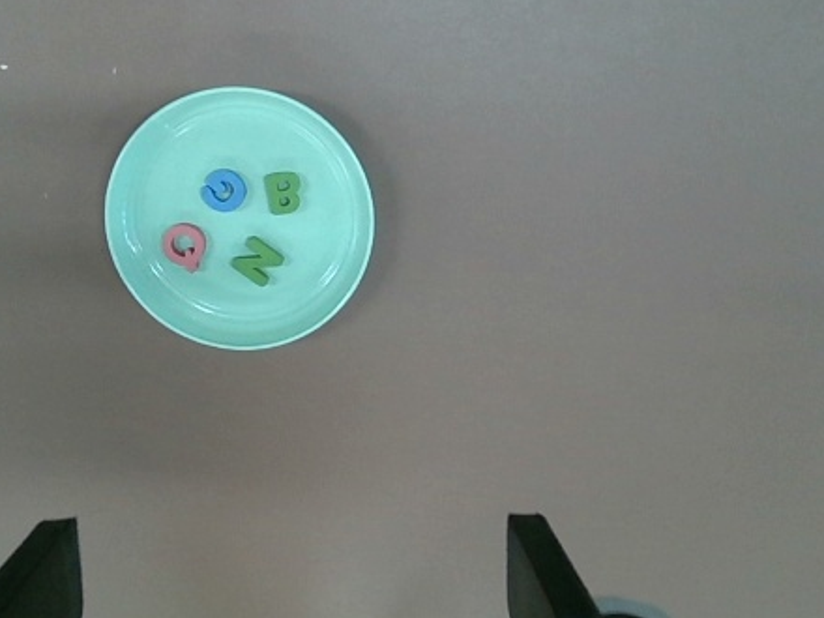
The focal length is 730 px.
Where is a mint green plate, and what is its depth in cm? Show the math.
Location: (296, 242)
Edges: (105, 219), (373, 219)
Size in the image = 373 − 105 = 268 px
Physical size ≈ 19.8 cm
Distance = focal length × physical size ÷ size in the image = 730 × 19.8 ÷ 268 = 53.9 cm
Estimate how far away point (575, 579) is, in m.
0.121
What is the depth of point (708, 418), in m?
0.599
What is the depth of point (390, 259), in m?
0.565
